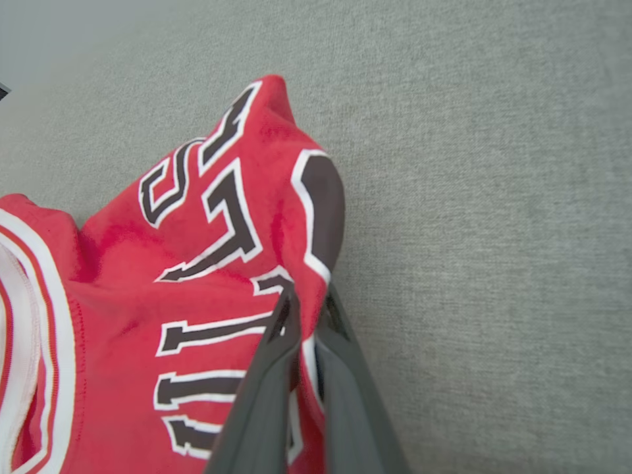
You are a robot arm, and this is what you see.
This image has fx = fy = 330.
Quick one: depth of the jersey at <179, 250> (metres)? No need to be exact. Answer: 0.13 metres
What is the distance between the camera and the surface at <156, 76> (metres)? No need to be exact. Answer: 0.25 metres
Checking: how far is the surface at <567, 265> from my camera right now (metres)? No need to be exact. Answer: 0.10 metres
